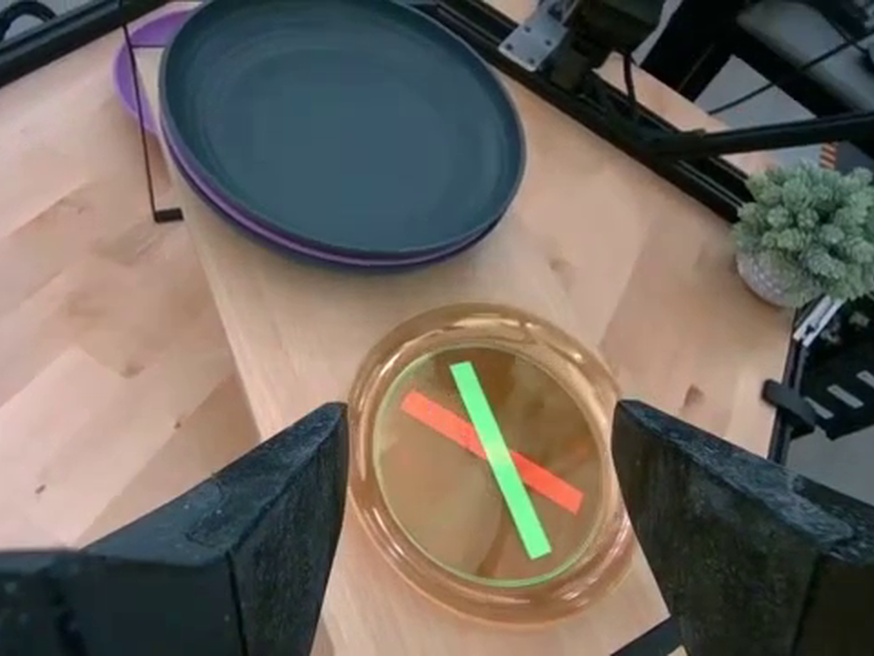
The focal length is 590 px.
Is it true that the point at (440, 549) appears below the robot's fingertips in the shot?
Yes.
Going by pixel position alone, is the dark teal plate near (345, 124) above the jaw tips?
Yes.
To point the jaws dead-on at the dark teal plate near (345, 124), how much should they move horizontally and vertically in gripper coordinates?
Left 0.061 m / up 0.053 m.
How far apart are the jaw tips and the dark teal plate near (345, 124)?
0.269 m.
